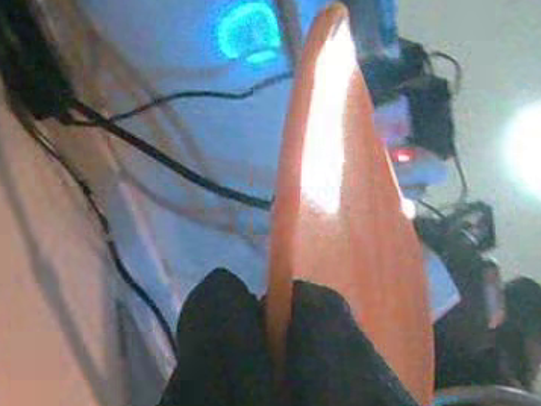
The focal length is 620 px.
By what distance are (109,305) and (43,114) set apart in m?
0.134

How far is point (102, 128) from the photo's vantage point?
447 millimetres

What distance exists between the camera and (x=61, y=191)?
0.385m

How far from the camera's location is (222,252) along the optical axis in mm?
538

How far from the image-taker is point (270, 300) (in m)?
0.086

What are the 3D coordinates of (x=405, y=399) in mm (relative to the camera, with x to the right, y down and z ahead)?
(15, 22, 69)

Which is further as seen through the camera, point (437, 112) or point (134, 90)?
point (437, 112)

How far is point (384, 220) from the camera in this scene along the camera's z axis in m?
0.196

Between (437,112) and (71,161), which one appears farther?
(437,112)

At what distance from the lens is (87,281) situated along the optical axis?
364 millimetres

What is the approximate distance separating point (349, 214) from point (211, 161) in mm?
335

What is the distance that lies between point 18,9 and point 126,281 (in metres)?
0.223

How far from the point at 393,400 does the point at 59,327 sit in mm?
236

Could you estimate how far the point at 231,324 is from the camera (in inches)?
3.03

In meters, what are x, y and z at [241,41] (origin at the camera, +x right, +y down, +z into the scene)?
(-0.022, -0.116, 0.456)

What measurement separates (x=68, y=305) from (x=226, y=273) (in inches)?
9.32

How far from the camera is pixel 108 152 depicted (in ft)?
1.535

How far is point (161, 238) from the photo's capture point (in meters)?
0.518

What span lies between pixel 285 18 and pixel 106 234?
0.693ft

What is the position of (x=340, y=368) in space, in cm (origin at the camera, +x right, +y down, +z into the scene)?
(0.8, 1.9, 7.1)
